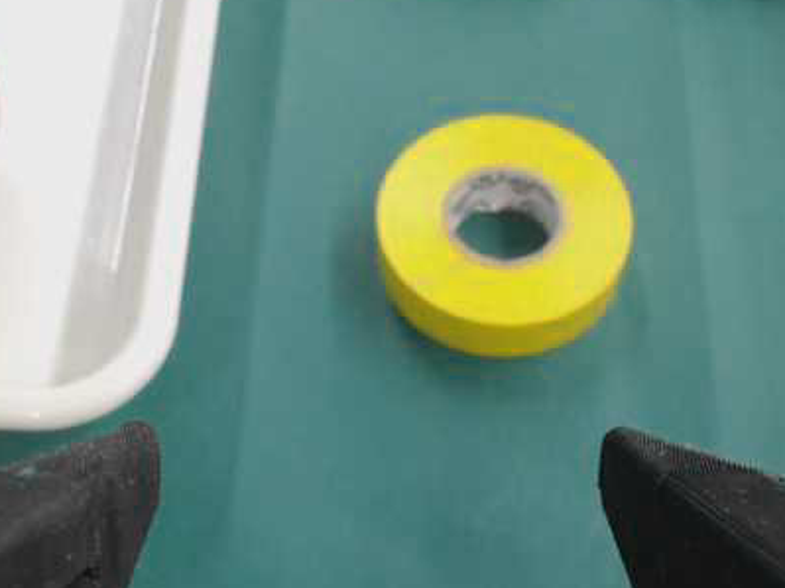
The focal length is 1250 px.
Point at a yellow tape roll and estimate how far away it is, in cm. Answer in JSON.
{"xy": [479, 303], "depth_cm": 34.9}
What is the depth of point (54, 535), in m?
0.123
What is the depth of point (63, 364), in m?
0.360
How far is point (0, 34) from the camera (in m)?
0.417
